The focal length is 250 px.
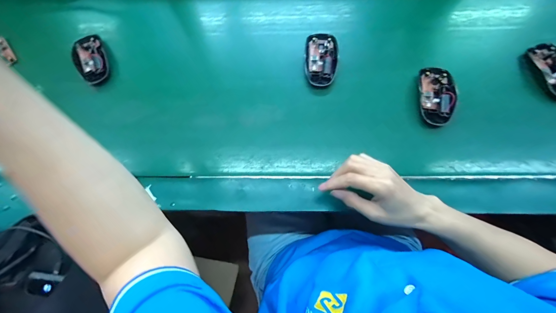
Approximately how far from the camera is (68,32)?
50.6 cm

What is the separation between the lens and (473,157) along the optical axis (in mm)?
731

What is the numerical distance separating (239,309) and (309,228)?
14.58 inches

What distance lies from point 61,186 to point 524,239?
53.3 centimetres

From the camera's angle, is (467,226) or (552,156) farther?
(552,156)

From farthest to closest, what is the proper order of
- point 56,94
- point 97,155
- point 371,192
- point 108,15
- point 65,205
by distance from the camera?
point 108,15 > point 56,94 > point 371,192 > point 97,155 > point 65,205

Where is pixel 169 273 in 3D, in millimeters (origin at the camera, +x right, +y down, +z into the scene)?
(-94, 101, 217)

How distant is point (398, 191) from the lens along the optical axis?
0.308m

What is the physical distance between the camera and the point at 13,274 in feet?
1.152

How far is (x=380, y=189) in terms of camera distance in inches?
11.98

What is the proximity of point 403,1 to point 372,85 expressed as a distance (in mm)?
184

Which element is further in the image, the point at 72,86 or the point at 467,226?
the point at 72,86

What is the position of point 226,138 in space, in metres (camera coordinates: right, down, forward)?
(-0.095, -0.033, 0.465)

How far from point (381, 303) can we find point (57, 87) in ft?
2.047

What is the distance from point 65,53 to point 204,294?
0.553 m

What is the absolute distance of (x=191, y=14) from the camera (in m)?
0.517

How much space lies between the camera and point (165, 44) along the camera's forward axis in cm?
51.0

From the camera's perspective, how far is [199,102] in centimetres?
46.5

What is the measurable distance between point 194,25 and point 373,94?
45.4cm

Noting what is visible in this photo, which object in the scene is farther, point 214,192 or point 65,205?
point 214,192

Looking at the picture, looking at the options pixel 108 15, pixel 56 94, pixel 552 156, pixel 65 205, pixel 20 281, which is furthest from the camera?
pixel 552 156

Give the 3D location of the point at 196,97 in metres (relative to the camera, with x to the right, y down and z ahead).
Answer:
(-0.151, -0.110, 0.467)

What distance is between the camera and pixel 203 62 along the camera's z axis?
503 millimetres
